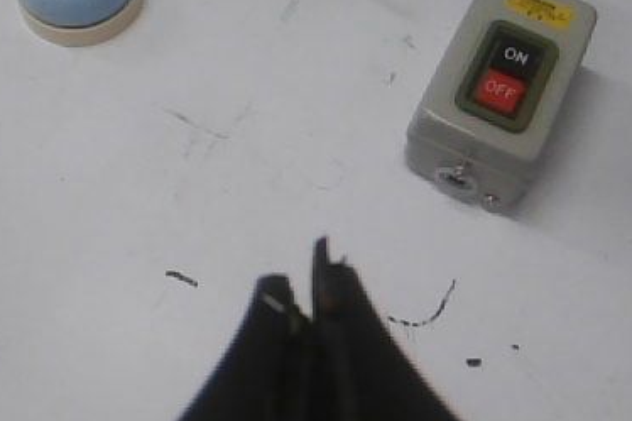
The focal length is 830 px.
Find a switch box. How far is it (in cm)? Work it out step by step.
Position in the image: (480, 127)
Endpoints: (438, 66), (556, 114)
Apparent size = √((556 − 438)² + (114 − 66)²) = 127 px
True size ≈ 5.4 cm
Depth = focal length × true size / apparent size = 830 × 5.4 / 127 = 35.3 cm
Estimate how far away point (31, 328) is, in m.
0.351
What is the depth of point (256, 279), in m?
0.368
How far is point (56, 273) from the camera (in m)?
0.364
